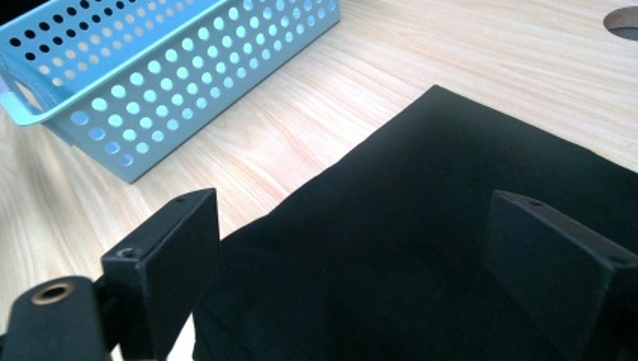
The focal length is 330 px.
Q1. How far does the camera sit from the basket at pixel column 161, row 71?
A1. 24.1 cm.

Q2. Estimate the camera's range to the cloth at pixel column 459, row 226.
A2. 17.3 cm.

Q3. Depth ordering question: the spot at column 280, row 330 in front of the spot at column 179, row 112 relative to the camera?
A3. Yes.

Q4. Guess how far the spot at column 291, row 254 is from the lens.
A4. 17.7 cm.

